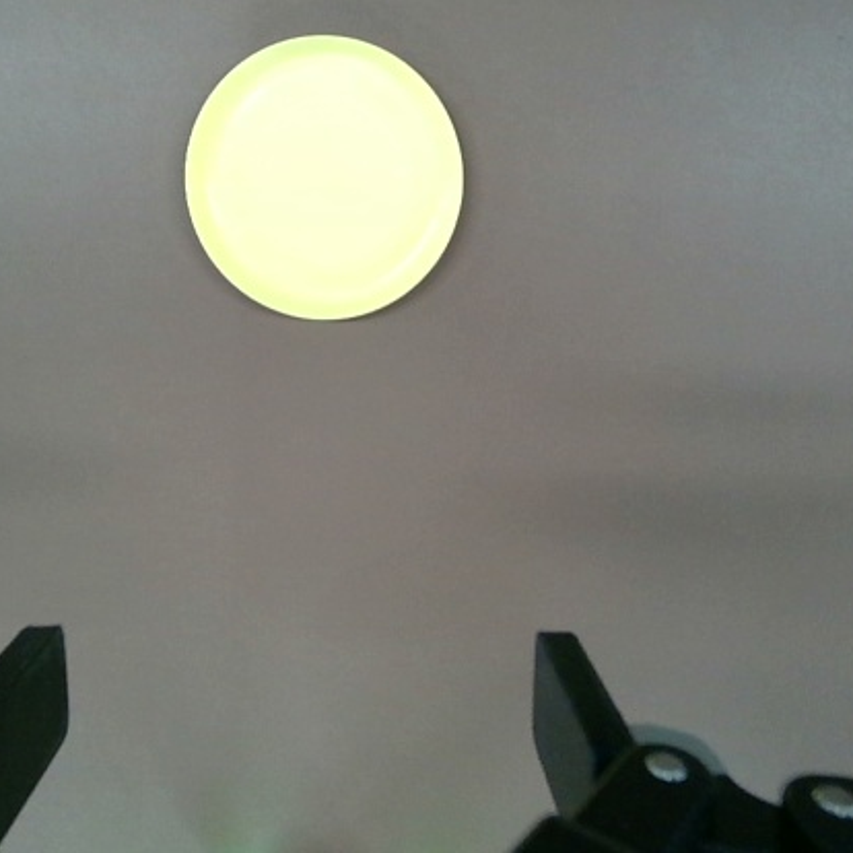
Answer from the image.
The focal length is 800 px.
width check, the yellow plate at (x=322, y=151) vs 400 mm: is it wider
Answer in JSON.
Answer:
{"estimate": false}
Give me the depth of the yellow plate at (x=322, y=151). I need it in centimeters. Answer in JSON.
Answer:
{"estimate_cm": 54.0}
